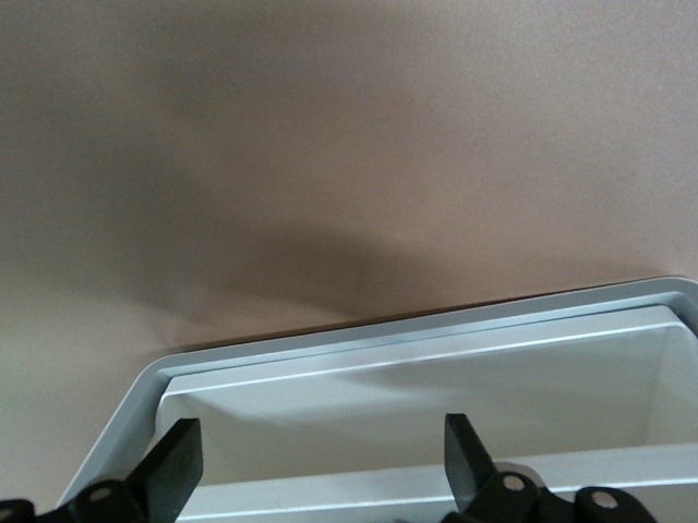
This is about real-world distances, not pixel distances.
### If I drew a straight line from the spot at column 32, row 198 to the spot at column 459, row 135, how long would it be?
A string stretched from the spot at column 32, row 198 to the spot at column 459, row 135 would measure 19.2 centimetres.

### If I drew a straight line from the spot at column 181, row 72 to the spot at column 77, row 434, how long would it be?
A string stretched from the spot at column 181, row 72 to the spot at column 77, row 434 would measure 28.7 centimetres.

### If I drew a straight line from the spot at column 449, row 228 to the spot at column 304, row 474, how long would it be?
A string stretched from the spot at column 449, row 228 to the spot at column 304, row 474 would measure 18.4 centimetres.

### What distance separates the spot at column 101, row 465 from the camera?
The distance between the lens and the spot at column 101, row 465 is 19.3 centimetres.

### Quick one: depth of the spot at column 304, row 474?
In this image, the depth of the spot at column 304, row 474 is roughly 26.6 centimetres.

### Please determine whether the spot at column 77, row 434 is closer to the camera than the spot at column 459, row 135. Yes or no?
No

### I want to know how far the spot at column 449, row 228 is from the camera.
The range from the camera to the spot at column 449, row 228 is 18.5 centimetres.

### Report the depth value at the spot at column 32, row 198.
From the lens, the spot at column 32, row 198 is about 19.2 centimetres away.

